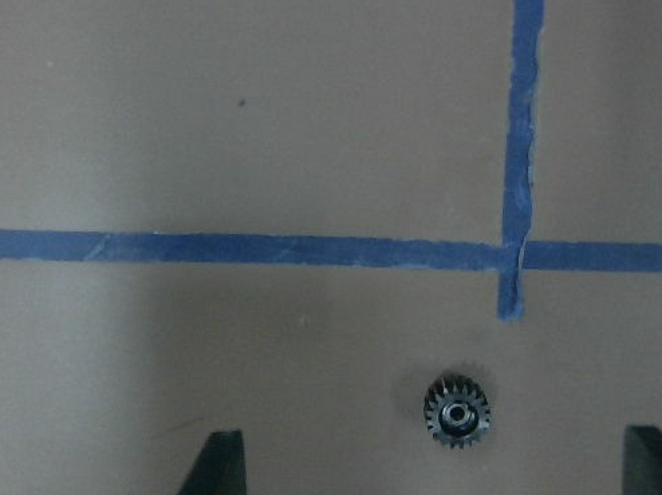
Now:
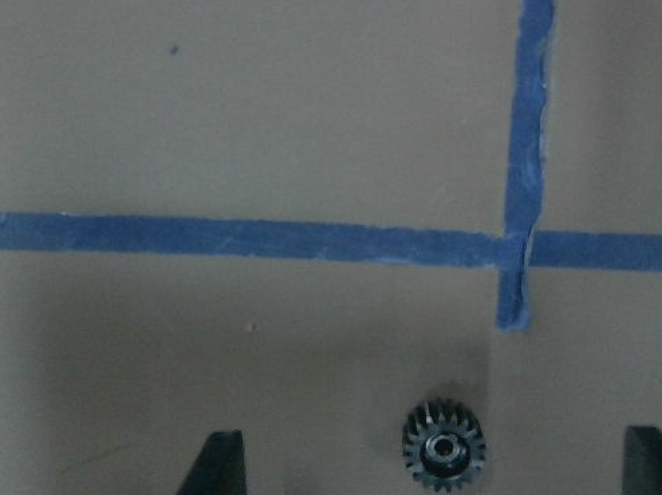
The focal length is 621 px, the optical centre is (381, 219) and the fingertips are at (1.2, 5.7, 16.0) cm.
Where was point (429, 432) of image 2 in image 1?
[445, 401]
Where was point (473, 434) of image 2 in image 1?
[480, 402]
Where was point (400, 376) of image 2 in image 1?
[420, 357]
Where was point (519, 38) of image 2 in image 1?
[510, 89]
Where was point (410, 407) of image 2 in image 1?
[430, 381]
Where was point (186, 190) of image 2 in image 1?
[251, 213]
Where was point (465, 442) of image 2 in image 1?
[474, 408]
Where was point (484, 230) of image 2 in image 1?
[486, 241]
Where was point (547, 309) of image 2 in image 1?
[537, 303]
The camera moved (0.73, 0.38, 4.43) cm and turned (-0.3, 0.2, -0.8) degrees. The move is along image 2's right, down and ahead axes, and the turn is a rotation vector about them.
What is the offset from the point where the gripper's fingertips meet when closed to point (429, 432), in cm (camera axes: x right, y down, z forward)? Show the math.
In image 1: (445, 401)
Lens distortion: small
With the camera's turn undone = (445, 401) rotated by (0.3, -0.2, 0.8) degrees = (440, 398)
Shift in y = 398 - 432 = -34 px
Pixels from centre = 398 - 219 = 179 px
Depth = (focal length × move down - pixels from centre × move ahead) / shift = (621 × 0.38 - 179 × 4.43) / (-34) = (235.98 - 792.97) / (-34) = -556.99 / (-34) = 16.4 cm
Right of the camera = (x - centre x) × depth / focal length = (429 - 381) × 16.4 / 621 = 1.3 cm
Down from the camera = (y - centre y) × depth / focal length = (432 - 219) × 16.4 / 621 = 5.6 cm
From the fingertips = (right, down, depth) - fingertips = (1.3, 5.6, 16.4) - (1.2, 5.7, 16.0) = (0.1, -0.1, 0.4) cm
Between the fingers? yes
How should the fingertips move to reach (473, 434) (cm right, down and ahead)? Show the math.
In image 1: (480, 402)
Lens distortion: small
With the camera's turn undone = (480, 402) rotated by (0.3, -0.2, 0.8) degrees = (475, 400)
Shift in y = 400 - 434 = -34 px
Pixels from centre = 400 - 219 = 181 px
Depth = (focal length × move down - pixels from centre × move ahead) / shift = (621 × 0.38 - 181 × 4.43) / (-34) = (235.98 - 801.83) / (-34) = -565.85 / (-34) = 16.6 cm
Right of the camera = (x - centre x) × depth / focal length = (473 - 381) × 16.6 / 621 = 2.5 cm
Down from the camera = (y - centre y) × depth / focal length = (434 - 219) × 16.6 / 621 = 5.7 cm
From the fingertips = (right, down, depth) - fingertips = (2.5, 5.7, 16.6) - (1.2, 5.7, 16.0) = (1.3, 0.0, 0.6) cm
Between the fingers? maybe
